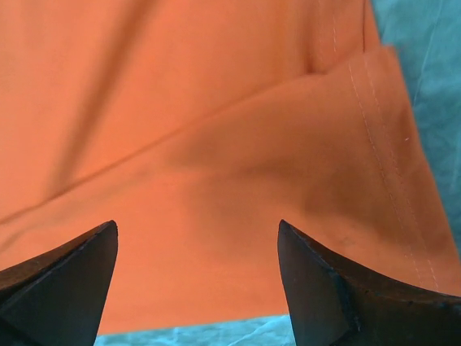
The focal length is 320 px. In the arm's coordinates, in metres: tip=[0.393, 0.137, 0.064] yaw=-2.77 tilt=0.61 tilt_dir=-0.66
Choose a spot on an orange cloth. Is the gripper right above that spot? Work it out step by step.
Orange cloth: pixel (196, 122)
Where the gripper would land: (223, 198)
Gap right in the picture ≈ -0.015 m
Gap up in the picture ≈ 0.044 m
Picture right, in the arm's axes = (cos(yaw), sin(yaw)) = (cos(-2.77), sin(-2.77)) = (-0.932, -0.363)
Picture up, in the arm's axes = (-sin(yaw), cos(yaw)) = (0.363, -0.932)
Move = gap right · picture right + gap up · picture up = -0.015 · (-0.932, -0.363) + 0.044 · (0.363, -0.932) = (0.030, -0.036) m
Target = tip + move = (0.393, 0.137) + (0.030, -0.036) = (0.423, 0.101) m
Distance to move = √(0.030² + (-0.036)²) = 0.047 m
Lined up (within 0.02 m)? 0.047 ≥ 0.02, so no
